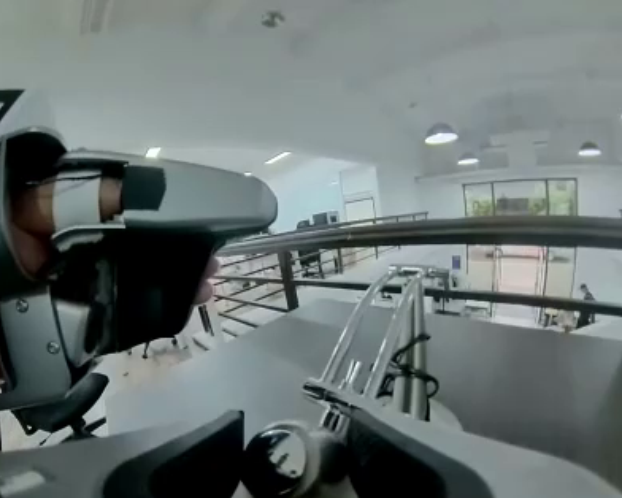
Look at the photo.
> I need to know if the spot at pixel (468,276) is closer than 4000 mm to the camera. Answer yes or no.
no
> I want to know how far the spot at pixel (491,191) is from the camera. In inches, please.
That's 235.9 in.
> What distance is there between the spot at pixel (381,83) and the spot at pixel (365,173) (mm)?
Close to 1909 mm.
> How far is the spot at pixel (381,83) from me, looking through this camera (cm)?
It's 412.4 cm away.
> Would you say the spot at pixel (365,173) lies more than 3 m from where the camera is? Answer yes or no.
yes
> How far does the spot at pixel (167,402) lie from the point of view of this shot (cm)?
Its depth is about 40.2 cm.
